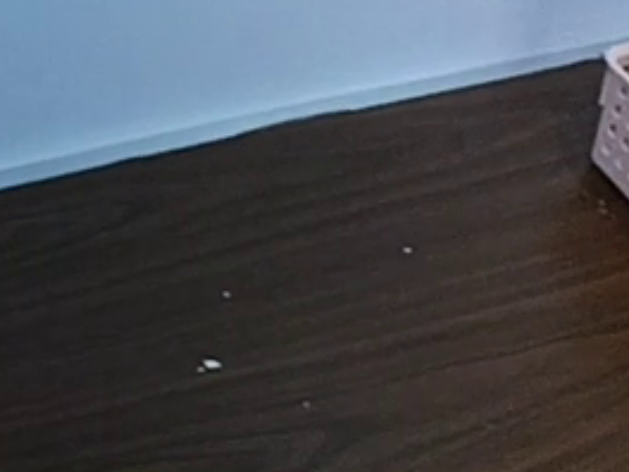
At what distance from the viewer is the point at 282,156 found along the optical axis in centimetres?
53.1

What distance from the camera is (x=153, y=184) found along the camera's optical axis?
0.508m

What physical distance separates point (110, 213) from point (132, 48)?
110mm

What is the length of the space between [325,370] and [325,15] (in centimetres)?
25.7

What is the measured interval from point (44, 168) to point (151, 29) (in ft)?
0.388

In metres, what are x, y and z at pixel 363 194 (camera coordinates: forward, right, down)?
(0.509, 0.031, -0.026)

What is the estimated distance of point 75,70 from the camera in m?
0.497

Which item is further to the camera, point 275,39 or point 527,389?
point 275,39

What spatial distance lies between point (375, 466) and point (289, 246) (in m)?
0.150

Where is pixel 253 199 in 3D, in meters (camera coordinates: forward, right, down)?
(0.503, -0.038, -0.023)

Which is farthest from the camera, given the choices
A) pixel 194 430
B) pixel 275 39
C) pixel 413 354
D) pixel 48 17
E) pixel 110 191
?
pixel 275 39

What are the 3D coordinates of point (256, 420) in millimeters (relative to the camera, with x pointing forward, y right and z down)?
(393, -28, 92)

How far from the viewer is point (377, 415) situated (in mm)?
399

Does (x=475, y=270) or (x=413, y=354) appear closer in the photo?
(x=413, y=354)

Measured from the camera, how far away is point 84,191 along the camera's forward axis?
0.501 metres

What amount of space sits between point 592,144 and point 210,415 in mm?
336

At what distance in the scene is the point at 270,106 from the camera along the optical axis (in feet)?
1.877

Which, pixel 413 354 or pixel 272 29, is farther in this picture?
pixel 272 29

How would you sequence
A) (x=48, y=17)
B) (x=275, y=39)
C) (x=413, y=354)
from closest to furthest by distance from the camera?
(x=413, y=354) → (x=48, y=17) → (x=275, y=39)

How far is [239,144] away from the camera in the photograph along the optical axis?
53.9cm

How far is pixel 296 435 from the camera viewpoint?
38.9 centimetres

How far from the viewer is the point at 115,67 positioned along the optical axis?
1.668 feet

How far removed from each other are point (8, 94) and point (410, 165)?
27.0 centimetres
